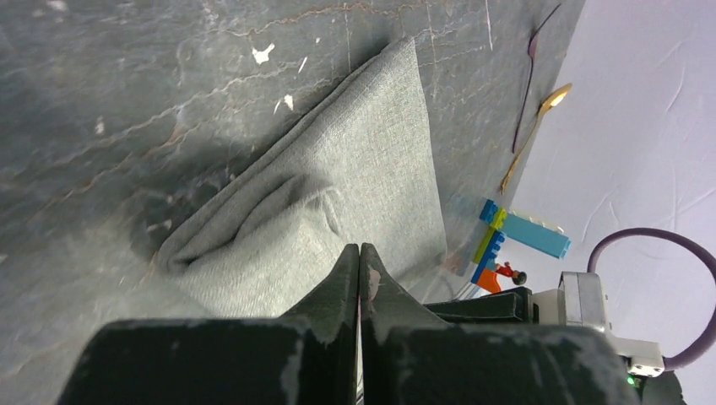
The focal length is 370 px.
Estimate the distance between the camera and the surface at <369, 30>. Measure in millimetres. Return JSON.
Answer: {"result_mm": 189}
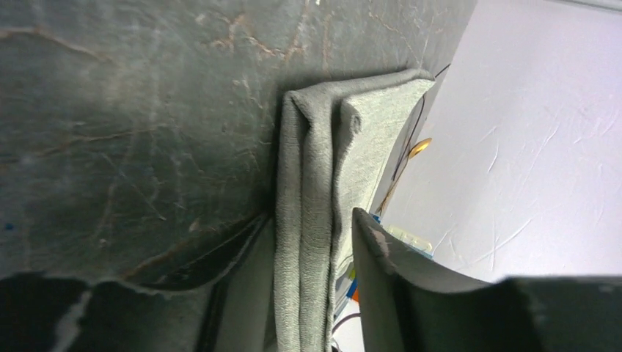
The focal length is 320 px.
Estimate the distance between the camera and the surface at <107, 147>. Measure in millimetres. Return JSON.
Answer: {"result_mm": 65}
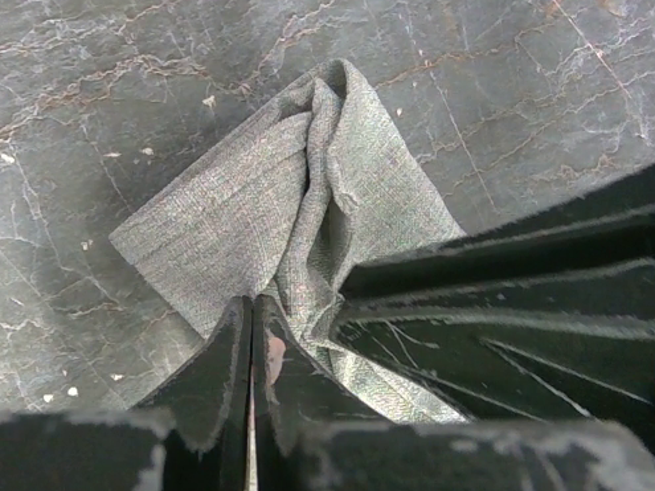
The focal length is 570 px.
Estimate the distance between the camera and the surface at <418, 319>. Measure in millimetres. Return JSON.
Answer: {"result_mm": 131}
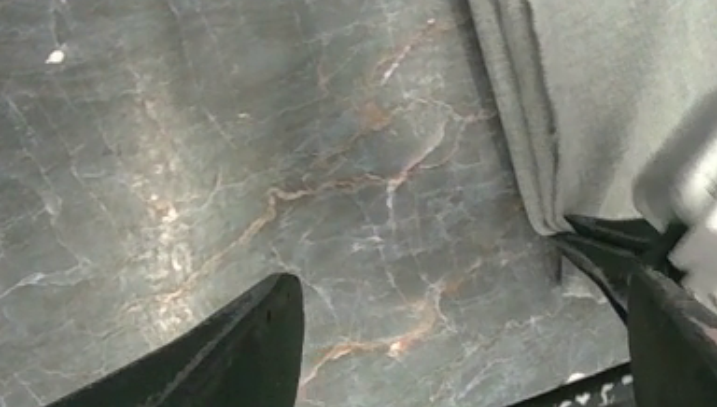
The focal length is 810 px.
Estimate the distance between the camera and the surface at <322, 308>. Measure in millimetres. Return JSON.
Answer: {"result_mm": 301}
